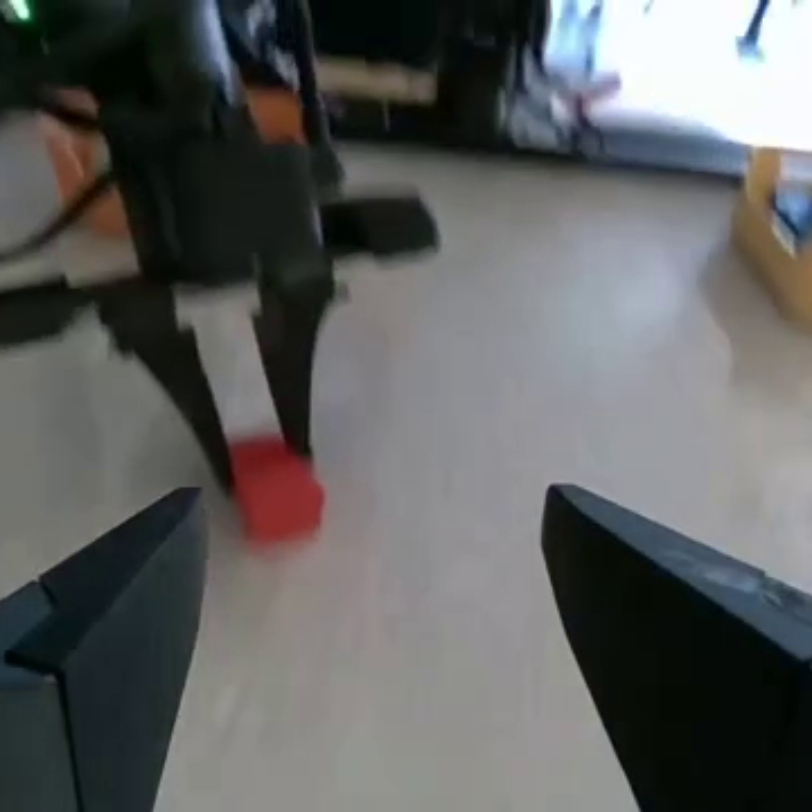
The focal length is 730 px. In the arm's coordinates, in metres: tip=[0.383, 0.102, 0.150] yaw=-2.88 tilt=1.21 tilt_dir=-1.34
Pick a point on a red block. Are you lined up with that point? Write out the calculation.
Red block: at (276, 486)
Going straight down, the gripper lands: below the picture
Offset right in the picture ≈ -0.021 m
Offset up in the picture ≈ 0.124 m
Picture right, in the arm's axes = (cos(yaw), sin(yaw)) = (cos(-2.88), sin(-2.88)) = (-0.966, -0.259)
Picture up, in the arm's axes = (-sin(yaw), cos(yaw)) = (0.259, -0.966)
Move = offset right * picture right + offset up * picture up = -0.021 * (-0.966, -0.259) + 0.124 * (0.259, -0.966) = (0.052, -0.114) m
New position = tip + move = (0.383, 0.102) + (0.052, -0.114) = (0.435, -0.012) m
Length of the move = sqrt(0.052^2 + (-0.114)^2) = 0.125 m
Lined up (within 0.02 m)? 0.125 >= 0.02, so no
